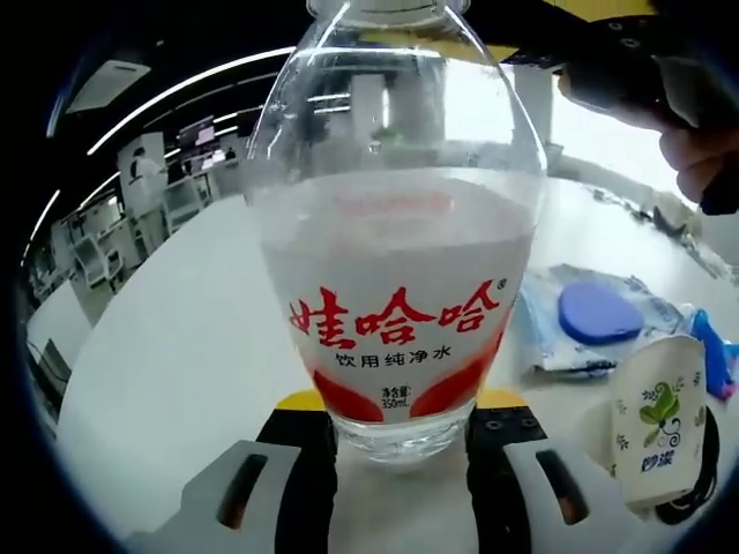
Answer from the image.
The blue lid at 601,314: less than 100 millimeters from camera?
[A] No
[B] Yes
[A]

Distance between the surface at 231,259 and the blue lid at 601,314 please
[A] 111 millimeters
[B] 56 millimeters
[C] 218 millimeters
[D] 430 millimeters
[D]

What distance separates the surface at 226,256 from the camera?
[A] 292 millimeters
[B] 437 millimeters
[A]

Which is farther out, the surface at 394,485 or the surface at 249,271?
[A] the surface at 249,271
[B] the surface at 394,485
[A]

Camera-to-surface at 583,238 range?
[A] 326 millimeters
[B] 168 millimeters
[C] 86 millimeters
[A]

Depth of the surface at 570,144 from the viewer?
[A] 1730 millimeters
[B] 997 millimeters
[A]

